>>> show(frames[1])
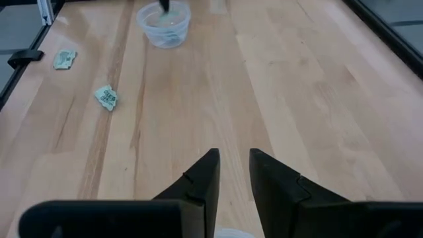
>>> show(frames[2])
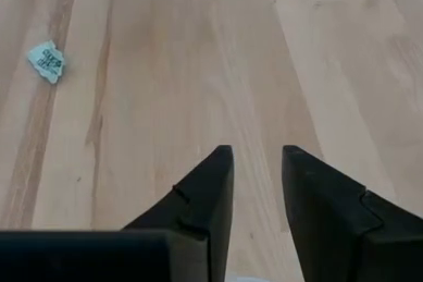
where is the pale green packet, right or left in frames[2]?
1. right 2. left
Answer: 2
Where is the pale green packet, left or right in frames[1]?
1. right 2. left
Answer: 2
